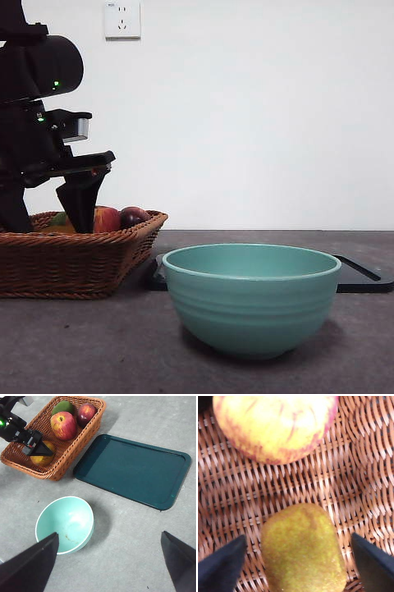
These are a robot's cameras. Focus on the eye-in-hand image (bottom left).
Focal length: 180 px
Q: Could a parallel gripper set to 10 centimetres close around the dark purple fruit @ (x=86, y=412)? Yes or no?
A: yes
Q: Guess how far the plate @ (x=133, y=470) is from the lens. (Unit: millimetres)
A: 456
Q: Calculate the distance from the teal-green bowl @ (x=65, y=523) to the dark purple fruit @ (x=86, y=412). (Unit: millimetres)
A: 304
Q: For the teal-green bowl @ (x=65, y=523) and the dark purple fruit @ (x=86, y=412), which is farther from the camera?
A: dark purple fruit
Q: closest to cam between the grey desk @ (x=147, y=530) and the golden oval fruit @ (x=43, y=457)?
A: grey desk
